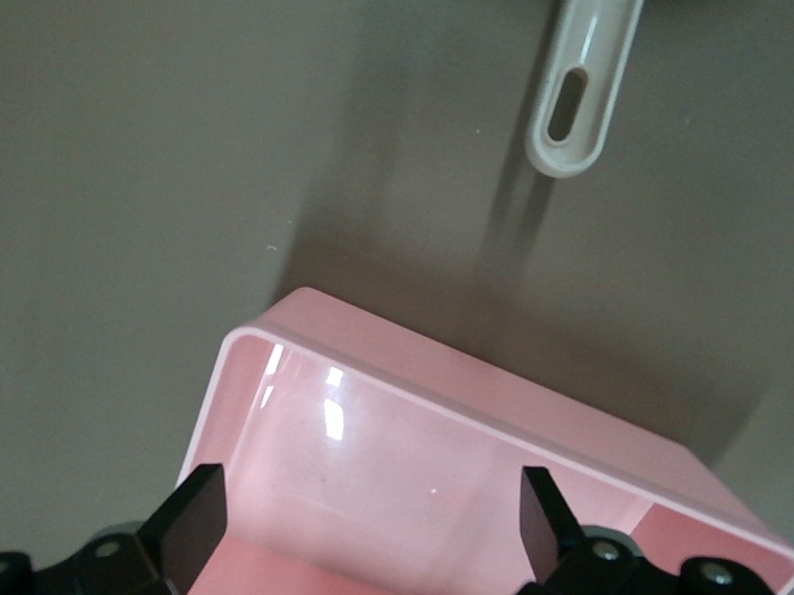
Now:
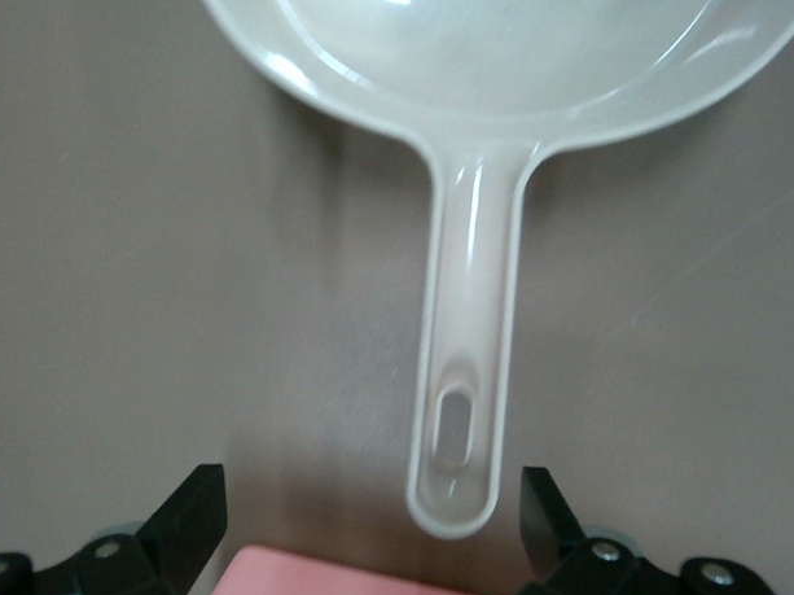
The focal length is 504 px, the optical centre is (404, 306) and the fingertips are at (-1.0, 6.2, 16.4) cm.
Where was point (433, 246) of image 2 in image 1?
out of view
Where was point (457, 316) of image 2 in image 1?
[591, 21]
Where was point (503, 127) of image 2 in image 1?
out of view
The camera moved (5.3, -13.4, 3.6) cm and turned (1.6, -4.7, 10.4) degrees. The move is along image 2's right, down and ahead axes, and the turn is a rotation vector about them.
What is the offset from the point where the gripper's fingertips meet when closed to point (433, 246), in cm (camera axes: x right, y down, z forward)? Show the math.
In image 1: out of view, so can't triangulate
Estimated depth ≈ 17.4 cm
Right of the camera = (x - centre x) * depth / focal length = (433 - 404) * 17.4 / 504 = 1.0 cm
Down from the camera = (y - centre y) * depth / focal length = (246 - 306) * 17.4 / 504 = -2.1 cm
Offset = (right, down, depth) - fingertips = (1.0, -2.1, 17.4) - (-1.0, 6.2, 16.4) = (2.0, -8.3, 1.0) cm
Between the fingers? no
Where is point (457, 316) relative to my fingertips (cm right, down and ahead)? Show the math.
In image 1: (591, 21)
Lens distortion: small
With the camera's turn undone = (591, 21) rotated by (-1.6, 4.7, -10.4) degrees = (581, -2)
Shift in y = -2 - 316 = -318 px
Pixels from centre = -2 - 306 = -308 px
Depth = (focal length * move down - pixels from centre * move ahead) / shift = (504 * (-13.4) - (-308) * 3.6) / (-318) = (-6753.6 - (-1108.8)) / (-318) = -5644.8 / (-318) = 17.8 cm
Right of the camera = (x - centre x) * depth / focal length = (457 - 404) * 17.8 / 504 = 1.9 cm
Down from the camera = (y - centre y) * depth / focal length = (316 - 306) * 17.8 / 504 = 0.4 cm
Offset = (right, down, depth) - fingertips = (1.9, 0.4, 17.8) - (-1.0, 6.2, 16.4) = (2.9, -5.8, 1.4) cm
Between the fingers? no
